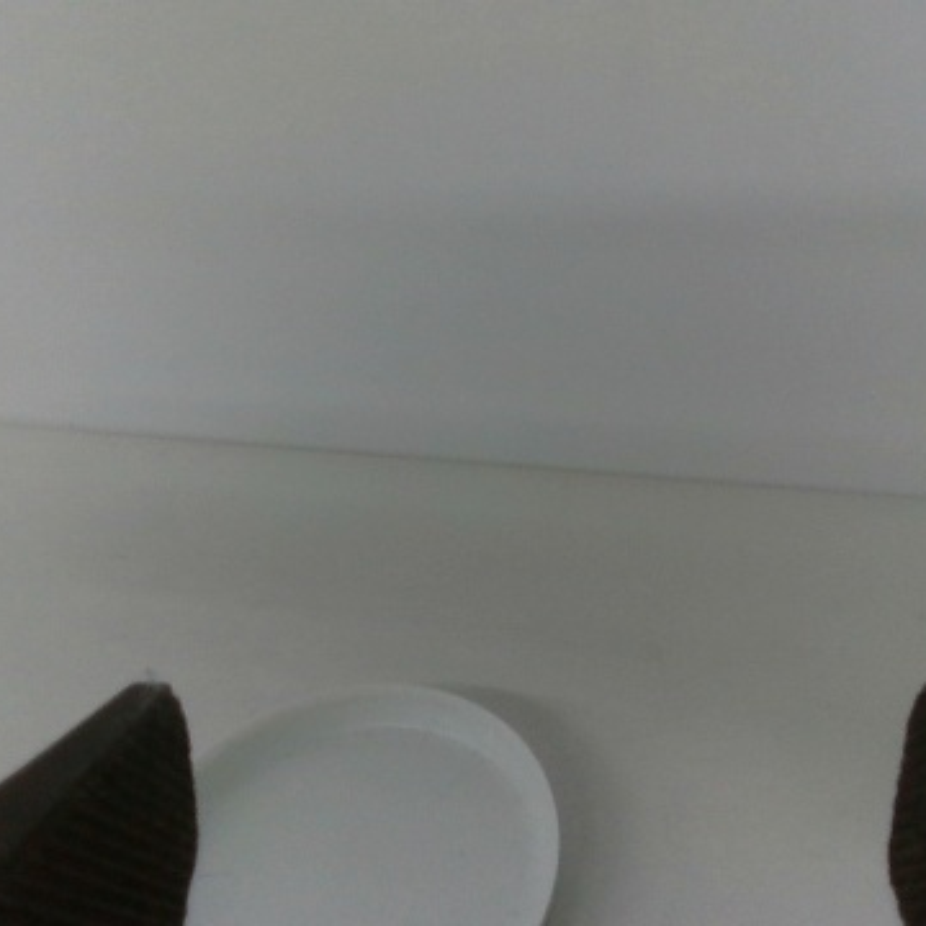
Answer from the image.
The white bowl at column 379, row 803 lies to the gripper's left.
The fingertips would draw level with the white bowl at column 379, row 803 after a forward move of 332mm.
